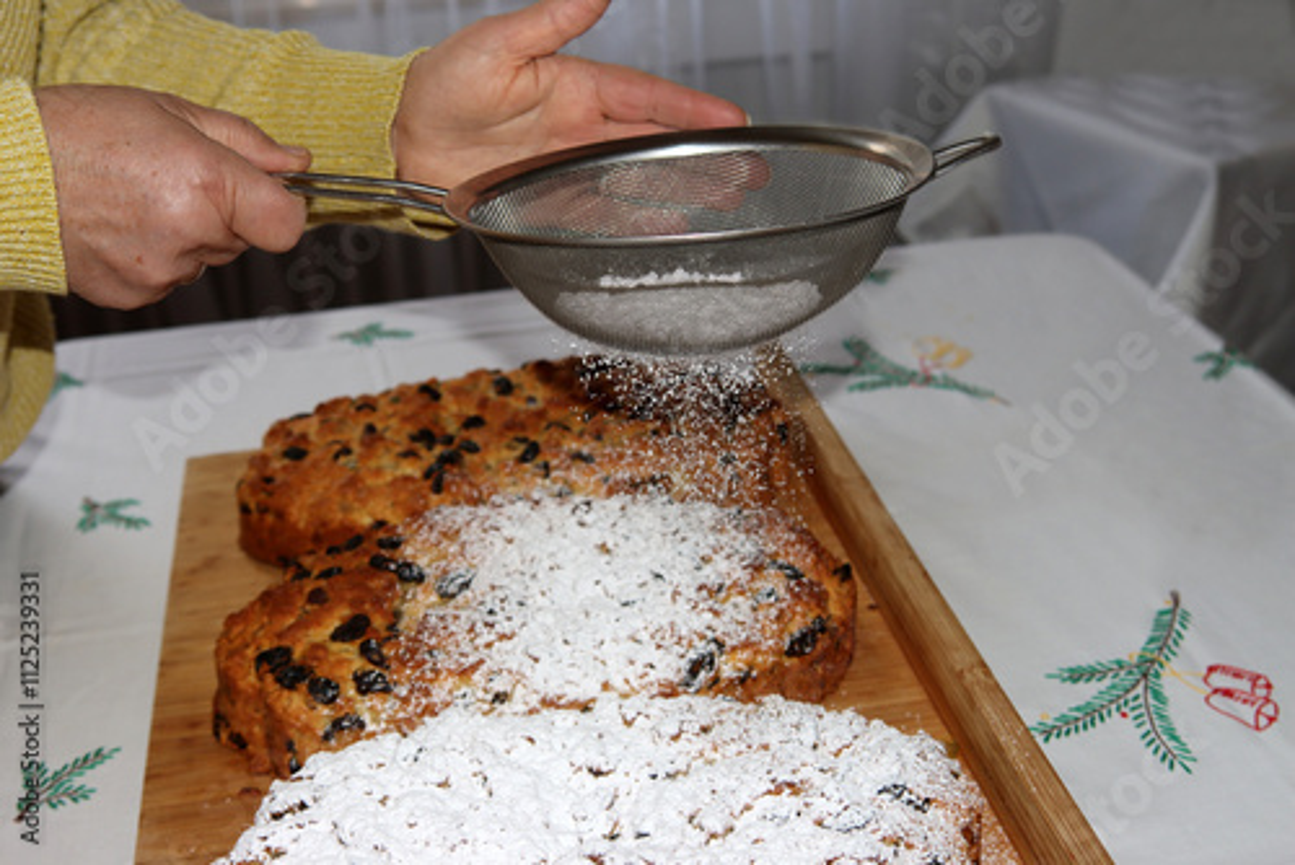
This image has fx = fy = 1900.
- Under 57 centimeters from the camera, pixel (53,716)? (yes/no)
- no
